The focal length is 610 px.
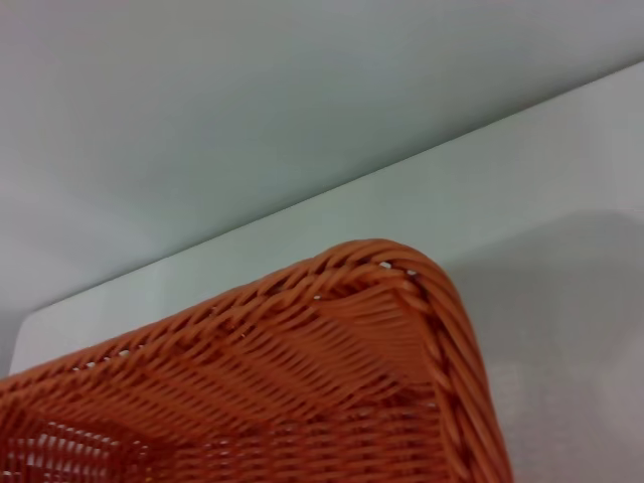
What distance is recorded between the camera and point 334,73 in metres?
0.366

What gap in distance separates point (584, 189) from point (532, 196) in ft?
0.091

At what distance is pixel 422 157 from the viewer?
0.414 m

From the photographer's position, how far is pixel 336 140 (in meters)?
0.427

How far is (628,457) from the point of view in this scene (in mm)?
261

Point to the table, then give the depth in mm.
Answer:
(564, 170), 334 mm

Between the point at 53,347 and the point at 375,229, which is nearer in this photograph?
the point at 375,229

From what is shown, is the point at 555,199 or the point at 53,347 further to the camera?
the point at 53,347

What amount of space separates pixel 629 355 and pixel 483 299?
8.2 centimetres

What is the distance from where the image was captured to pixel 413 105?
0.391 m

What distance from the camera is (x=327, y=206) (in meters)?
0.464

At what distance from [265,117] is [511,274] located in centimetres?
18.8

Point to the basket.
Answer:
(301, 352)

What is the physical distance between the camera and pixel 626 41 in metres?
0.340

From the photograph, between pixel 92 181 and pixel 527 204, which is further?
pixel 92 181

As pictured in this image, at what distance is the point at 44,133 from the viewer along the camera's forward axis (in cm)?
42.5

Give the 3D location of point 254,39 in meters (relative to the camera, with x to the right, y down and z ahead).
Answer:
(-0.042, -0.113, 0.341)

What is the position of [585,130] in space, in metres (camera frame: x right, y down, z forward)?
(0.140, -0.062, 0.337)
